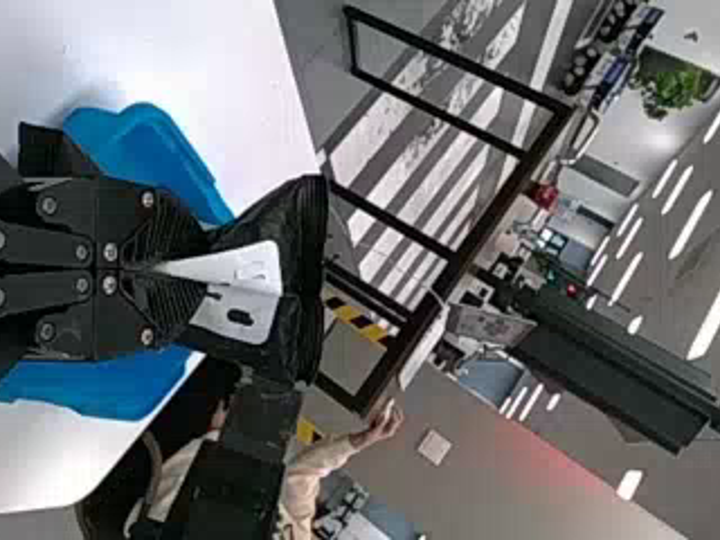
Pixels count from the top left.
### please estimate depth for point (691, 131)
Somewhere near 785.0 cm.

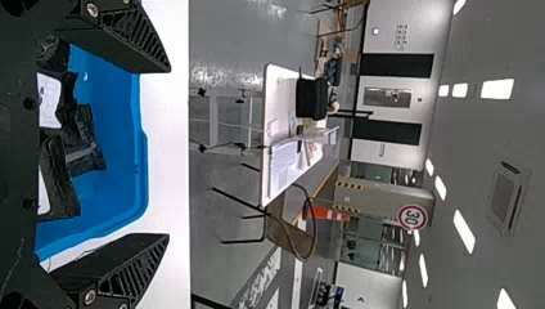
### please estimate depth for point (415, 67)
Somewhere near 783.2 cm.

